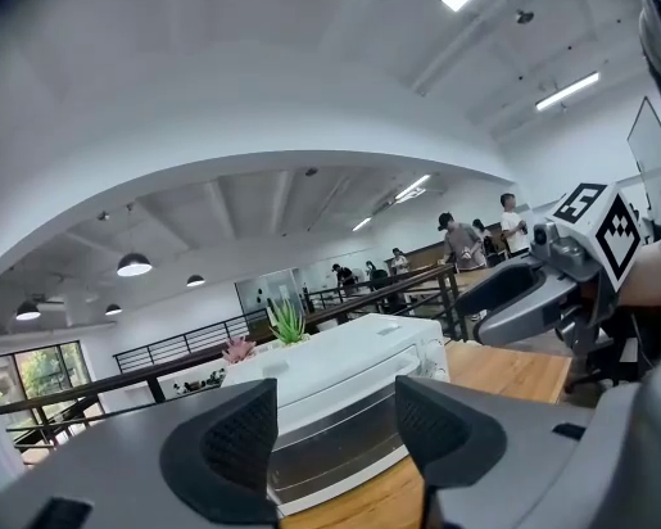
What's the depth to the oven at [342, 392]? Roughly 9.6 inches.
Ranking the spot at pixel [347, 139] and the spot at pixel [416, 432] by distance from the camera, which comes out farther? The farther one is the spot at pixel [347, 139].
